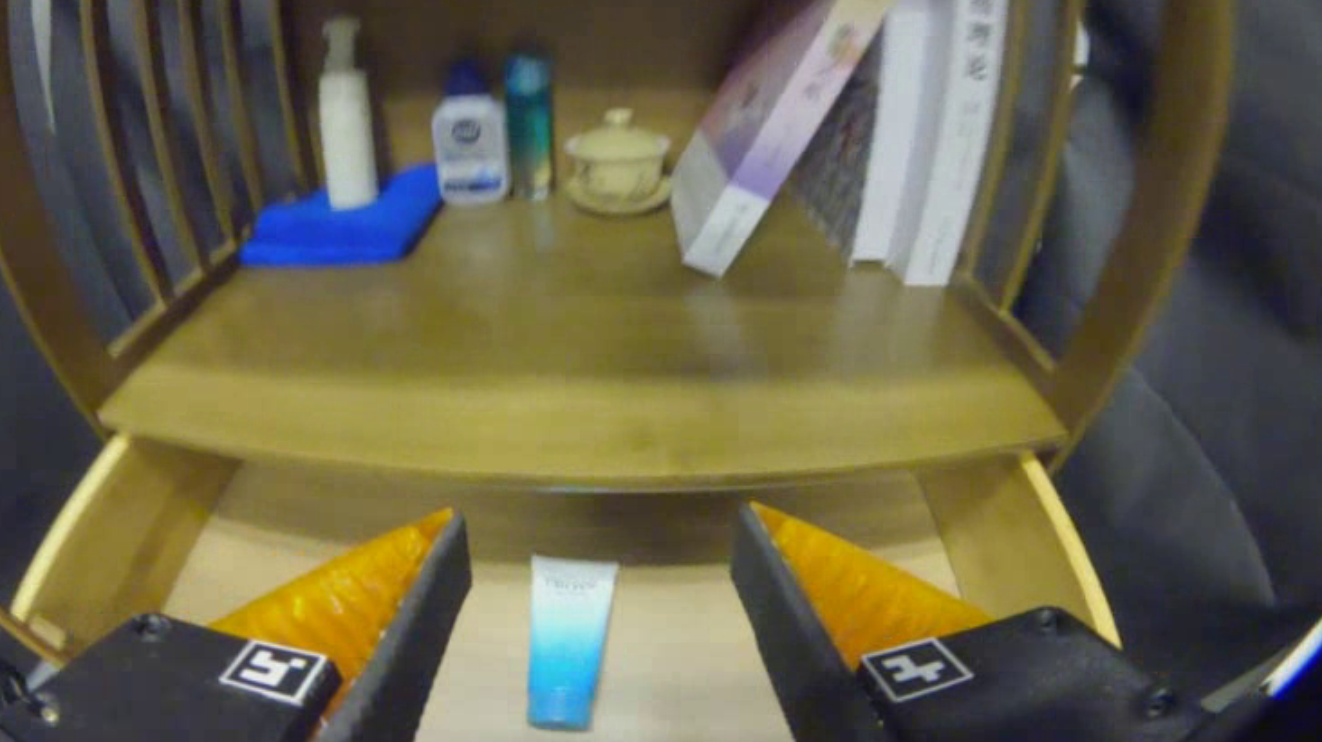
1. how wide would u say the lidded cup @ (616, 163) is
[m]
0.079 m
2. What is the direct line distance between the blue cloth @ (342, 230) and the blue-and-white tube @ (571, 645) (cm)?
35.1 cm
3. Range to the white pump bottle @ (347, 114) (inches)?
17.6 in
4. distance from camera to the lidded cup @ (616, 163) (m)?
0.433 m
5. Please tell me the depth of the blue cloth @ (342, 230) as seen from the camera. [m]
0.399 m
